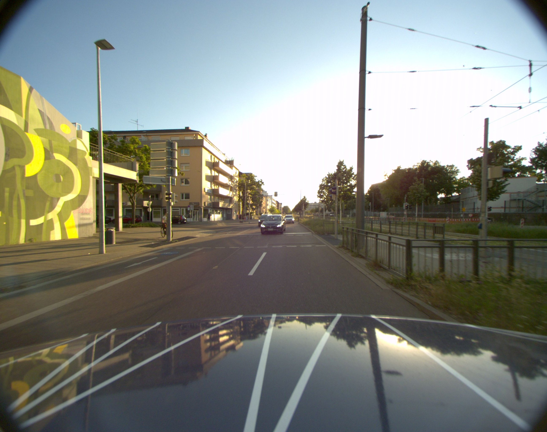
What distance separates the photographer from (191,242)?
1262cm

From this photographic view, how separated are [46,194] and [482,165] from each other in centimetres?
1974

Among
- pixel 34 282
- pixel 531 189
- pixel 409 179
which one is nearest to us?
pixel 34 282

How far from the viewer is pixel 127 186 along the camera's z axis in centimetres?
2086

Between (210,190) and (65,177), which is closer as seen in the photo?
(65,177)

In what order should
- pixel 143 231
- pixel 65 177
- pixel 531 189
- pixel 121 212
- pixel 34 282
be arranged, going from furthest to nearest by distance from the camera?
pixel 531 189 > pixel 143 231 > pixel 121 212 > pixel 65 177 > pixel 34 282

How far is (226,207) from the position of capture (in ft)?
154

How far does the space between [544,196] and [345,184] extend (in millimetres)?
58950

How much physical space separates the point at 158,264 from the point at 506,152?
85617mm

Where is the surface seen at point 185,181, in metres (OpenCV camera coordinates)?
(-17.77, -7.27, 38.38)

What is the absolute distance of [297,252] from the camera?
846 centimetres

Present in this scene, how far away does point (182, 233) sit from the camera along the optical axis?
17531 millimetres

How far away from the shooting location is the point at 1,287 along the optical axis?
15.5ft

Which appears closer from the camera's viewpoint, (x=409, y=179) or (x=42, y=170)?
(x=42, y=170)

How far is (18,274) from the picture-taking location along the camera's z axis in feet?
18.5

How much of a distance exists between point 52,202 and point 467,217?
54154mm

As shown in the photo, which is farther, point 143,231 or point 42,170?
point 143,231

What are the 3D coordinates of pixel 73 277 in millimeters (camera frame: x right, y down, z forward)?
(-5936, 1734, 5668)

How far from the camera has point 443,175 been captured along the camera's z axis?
5122 cm

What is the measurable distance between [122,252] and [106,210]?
38473mm

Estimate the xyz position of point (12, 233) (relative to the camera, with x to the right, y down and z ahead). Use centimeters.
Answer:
(-1255, 74, 921)

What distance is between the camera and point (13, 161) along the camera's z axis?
362 inches

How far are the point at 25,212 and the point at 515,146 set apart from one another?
291ft
